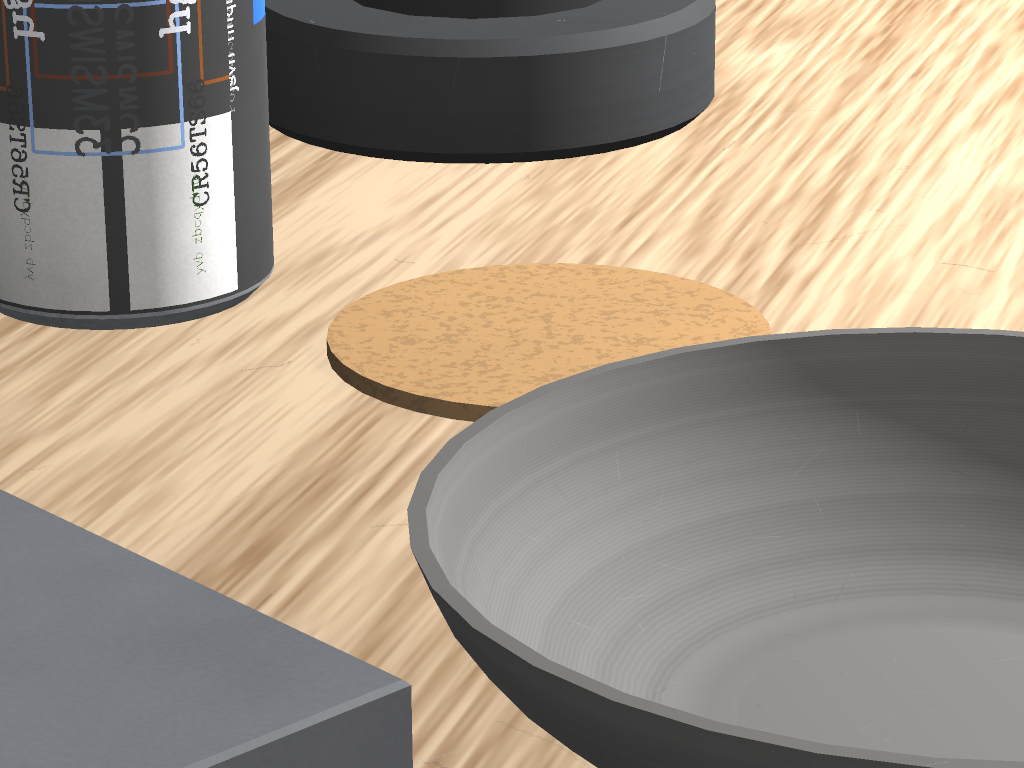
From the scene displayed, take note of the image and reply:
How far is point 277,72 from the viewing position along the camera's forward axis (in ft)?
2.77

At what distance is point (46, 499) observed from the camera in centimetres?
60.0

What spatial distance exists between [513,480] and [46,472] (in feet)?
0.43

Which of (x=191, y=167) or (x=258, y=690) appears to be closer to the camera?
(x=258, y=690)

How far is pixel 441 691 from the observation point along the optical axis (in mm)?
517

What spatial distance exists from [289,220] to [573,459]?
0.26 metres

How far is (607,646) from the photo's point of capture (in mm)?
510

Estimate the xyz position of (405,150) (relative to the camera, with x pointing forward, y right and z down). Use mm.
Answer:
(825, -29, -64)

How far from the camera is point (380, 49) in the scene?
0.82 metres

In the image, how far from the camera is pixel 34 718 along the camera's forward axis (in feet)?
1.20

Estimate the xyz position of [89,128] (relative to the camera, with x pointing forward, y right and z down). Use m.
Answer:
(0.677, -0.095, -0.058)

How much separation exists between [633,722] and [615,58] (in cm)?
42.9

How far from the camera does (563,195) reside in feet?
2.62

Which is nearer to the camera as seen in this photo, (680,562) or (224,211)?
(680,562)

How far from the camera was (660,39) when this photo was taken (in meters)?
0.83

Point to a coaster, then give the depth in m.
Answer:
(519, 331), 0.682 m

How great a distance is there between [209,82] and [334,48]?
14.5 cm

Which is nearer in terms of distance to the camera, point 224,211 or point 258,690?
point 258,690
